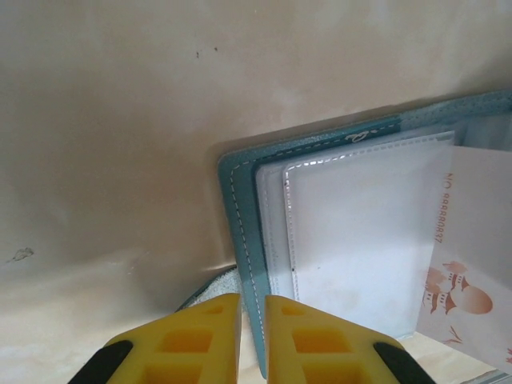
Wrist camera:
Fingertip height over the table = 0.018 meters.
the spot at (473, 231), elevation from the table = 0.019 meters.
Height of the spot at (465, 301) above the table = 0.023 meters.
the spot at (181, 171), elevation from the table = 0.000 meters.
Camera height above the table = 0.084 meters.
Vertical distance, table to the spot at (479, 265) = 0.023 meters.
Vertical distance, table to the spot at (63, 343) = 0.000 meters.
